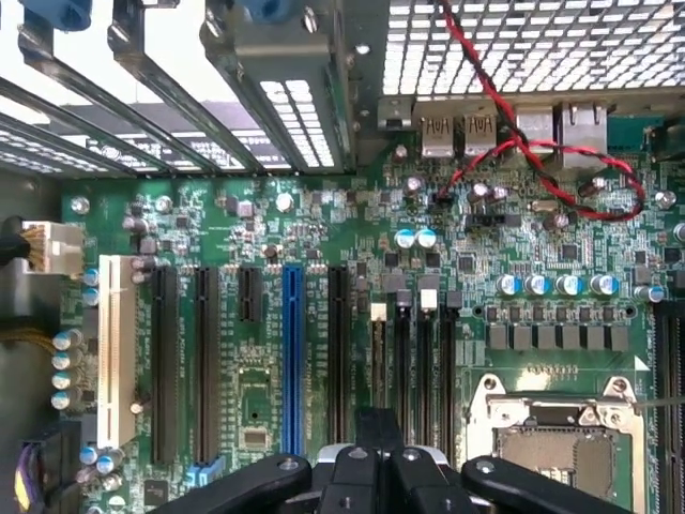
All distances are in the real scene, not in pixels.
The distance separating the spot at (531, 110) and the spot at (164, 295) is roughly 17.4 cm.
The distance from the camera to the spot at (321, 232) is 19.7 cm.
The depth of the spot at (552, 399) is 18.3 cm.
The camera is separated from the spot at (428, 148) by 17.8 cm.
